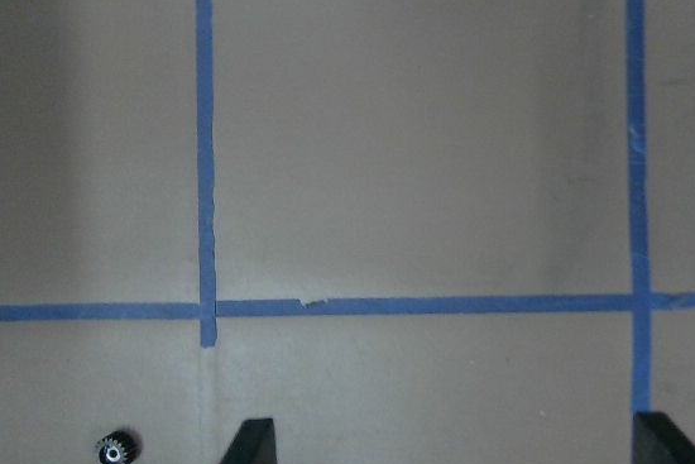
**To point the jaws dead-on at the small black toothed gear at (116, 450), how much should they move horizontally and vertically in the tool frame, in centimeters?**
18.3 to the left; 10.0 down

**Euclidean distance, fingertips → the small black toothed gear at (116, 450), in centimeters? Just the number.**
27.2

